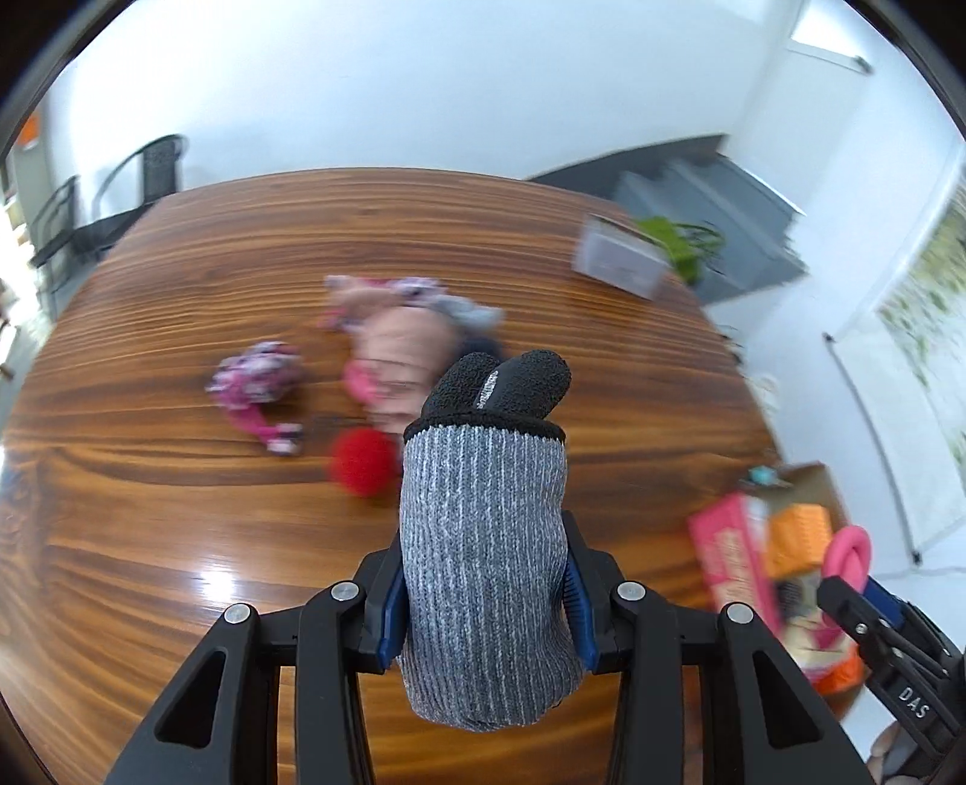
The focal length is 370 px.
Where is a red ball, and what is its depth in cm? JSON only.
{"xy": [363, 453], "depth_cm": 20.7}
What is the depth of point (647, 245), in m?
0.411
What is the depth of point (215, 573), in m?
0.176
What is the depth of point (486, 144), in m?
1.398
